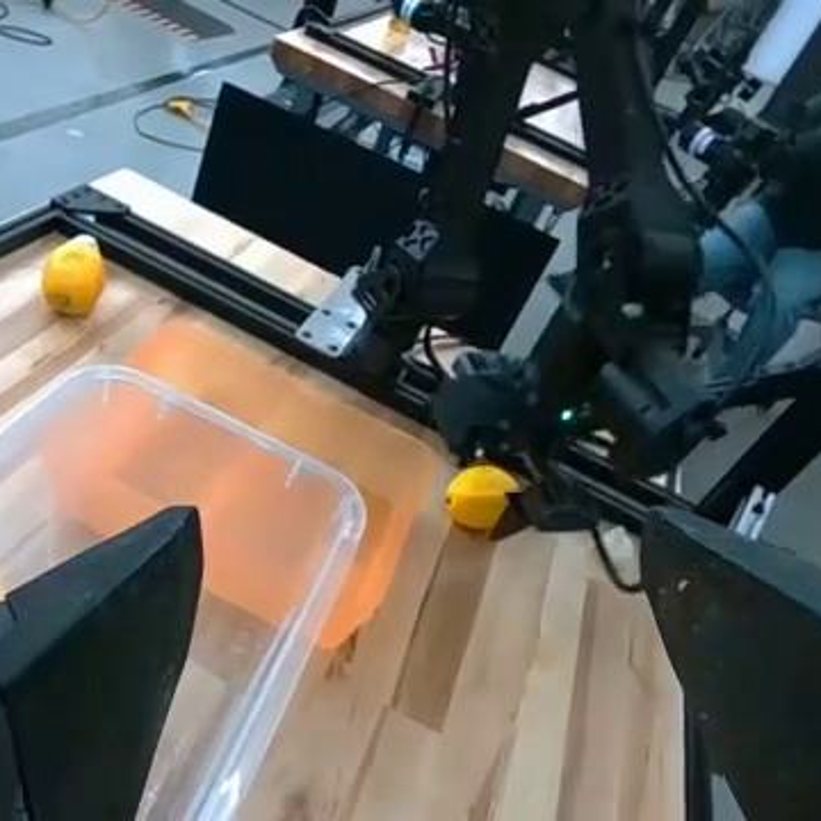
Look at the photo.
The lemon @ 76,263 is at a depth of 0.67 metres.
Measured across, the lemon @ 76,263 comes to 0.05 metres.
